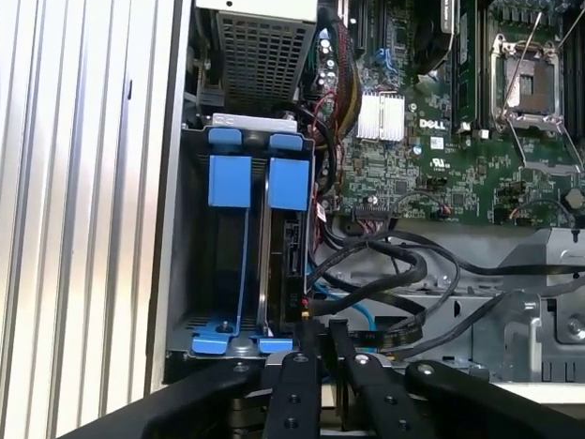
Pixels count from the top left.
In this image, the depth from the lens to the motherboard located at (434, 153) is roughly 35.2 centimeters.
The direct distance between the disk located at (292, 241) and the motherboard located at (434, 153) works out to 21.9 centimeters.
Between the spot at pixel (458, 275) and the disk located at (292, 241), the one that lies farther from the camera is the spot at pixel (458, 275).
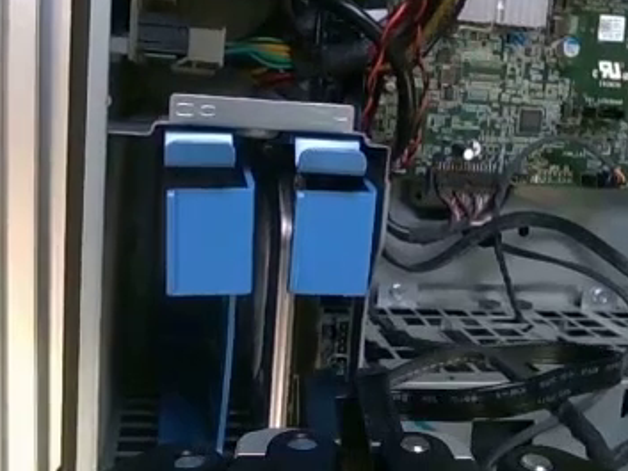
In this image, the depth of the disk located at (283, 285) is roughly 18.1 centimeters.
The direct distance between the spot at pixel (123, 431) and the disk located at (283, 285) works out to 10.4 centimeters.
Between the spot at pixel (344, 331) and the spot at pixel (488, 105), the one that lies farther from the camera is the spot at pixel (488, 105).
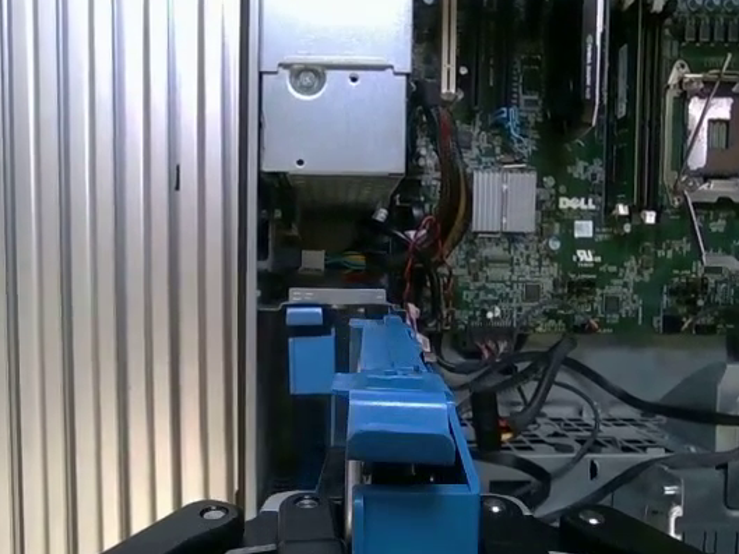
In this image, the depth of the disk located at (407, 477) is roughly 10.8 centimeters.
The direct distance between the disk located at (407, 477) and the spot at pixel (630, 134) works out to 33.9 centimeters.
